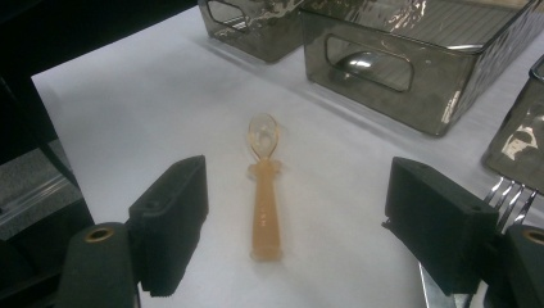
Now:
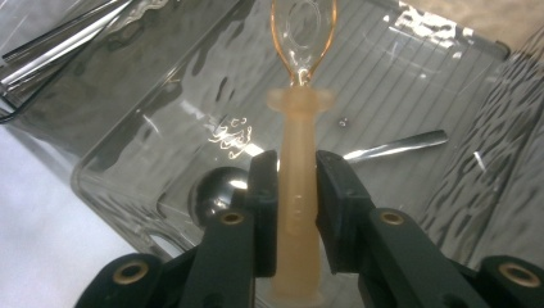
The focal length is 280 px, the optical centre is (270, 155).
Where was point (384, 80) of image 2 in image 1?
[459, 29]
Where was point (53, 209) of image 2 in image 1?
[241, 80]
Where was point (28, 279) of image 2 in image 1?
[227, 105]
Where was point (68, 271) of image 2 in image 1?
[251, 102]
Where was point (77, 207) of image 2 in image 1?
[256, 79]
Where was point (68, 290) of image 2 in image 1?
[251, 109]
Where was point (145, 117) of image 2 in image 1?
[300, 43]
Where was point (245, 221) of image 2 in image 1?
on the gripper
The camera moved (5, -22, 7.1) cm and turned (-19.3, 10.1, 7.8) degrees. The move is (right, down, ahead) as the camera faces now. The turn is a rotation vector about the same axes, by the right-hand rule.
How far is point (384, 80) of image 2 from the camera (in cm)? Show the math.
Match in image 1: (459, 29)
Lens distortion: small
Without the rotation = (459, 29) rotated by (19.3, -10.1, -7.8) degrees = (404, -115)
Parallax in y = -115 - 80 = -195 px
Pixels from centre = -115 - 155 = -270 px
Depth = (focal length * move down - pixels from centre * move ahead) / parallax = (280 * (-22) - (-270) * 7.1) / (-195) = (-6160 - (-1917)) / (-195) = -4243 / (-195) = 21.8 cm
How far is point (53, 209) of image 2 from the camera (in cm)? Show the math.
Match in image 1: (241, 80)
Lens distortion: small
Without the rotation = (241, 80) rotated by (19.3, -10.1, -7.8) degrees = (160, -32)
Parallax in y = -32 - 209 = -241 px
Pixels from centre = -32 - 155 = -187 px
Depth = (focal length * move down - pixels from centre * move ahead) / parallax = (280 * (-22) - (-187) * 7.1) / (-241) = (-6160 - (-1327.7)) / (-241) = -4832.3 / (-241) = 20.1 cm
